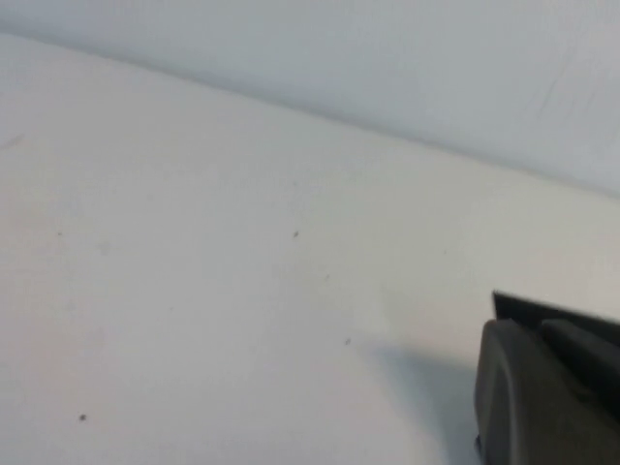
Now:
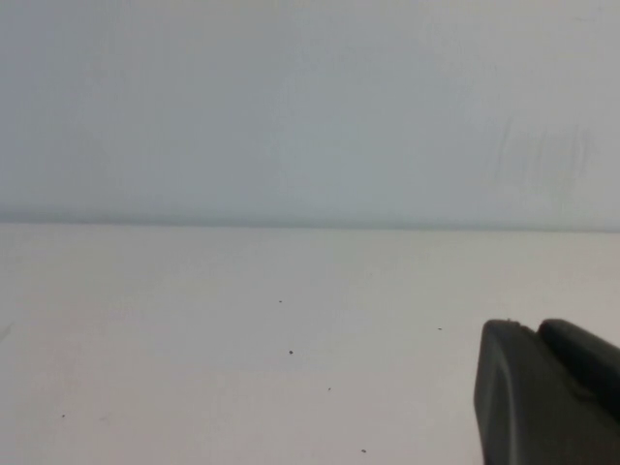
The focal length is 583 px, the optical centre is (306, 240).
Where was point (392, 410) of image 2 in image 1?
[391, 286]
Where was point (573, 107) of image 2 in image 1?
out of view
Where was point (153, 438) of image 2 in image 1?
[151, 256]
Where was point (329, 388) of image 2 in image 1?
[333, 254]
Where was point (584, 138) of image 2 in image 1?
out of view
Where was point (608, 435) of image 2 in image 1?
on the gripper
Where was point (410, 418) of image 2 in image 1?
[407, 298]
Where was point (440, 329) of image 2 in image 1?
[452, 226]
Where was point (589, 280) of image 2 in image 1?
[609, 216]
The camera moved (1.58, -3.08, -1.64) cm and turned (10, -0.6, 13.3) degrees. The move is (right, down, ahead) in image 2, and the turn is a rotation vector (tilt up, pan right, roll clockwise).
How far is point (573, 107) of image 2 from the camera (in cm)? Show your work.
Same point in image 1: out of view, so can't triangulate
Estimated depth ≈ 65.9 cm
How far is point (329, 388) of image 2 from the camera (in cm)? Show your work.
Same point in image 1: (333, 254)
Lens distortion: small
With the camera's turn undone = (333, 254) rotated by (-10, 0.6, -13.3) degrees = (354, 349)
Parallax in y = 349 - 388 = -39 px
Pixels from centre = 349 - 240 = 109 px
Depth = (focal length * move down - pixels from centre * move ahead) / parallax = (583 * (-3.08) - 109 * (-1.64)) / (-39) = (-1795.64 - (-178.76)) / (-39) = -1616.88 / (-39) = 41.5 cm
